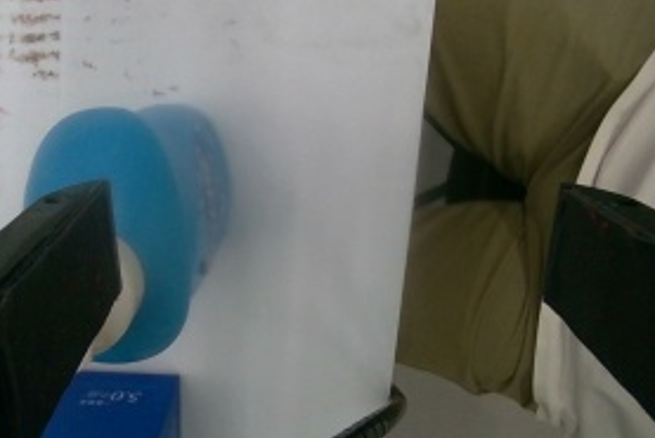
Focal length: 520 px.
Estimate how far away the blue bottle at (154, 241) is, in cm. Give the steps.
Actual size: about 6.9 cm
Edges: (96, 109), (186, 315)
Size in the image = sqrt((186 - 96)^2 + (315 - 109)^2) = 225 px
Distance = focal length * actual size / size in the image = 520 * 6.9 / 225 = 15.9 cm
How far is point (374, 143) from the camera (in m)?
0.303
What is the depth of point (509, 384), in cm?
43.3
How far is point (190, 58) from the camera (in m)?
0.290
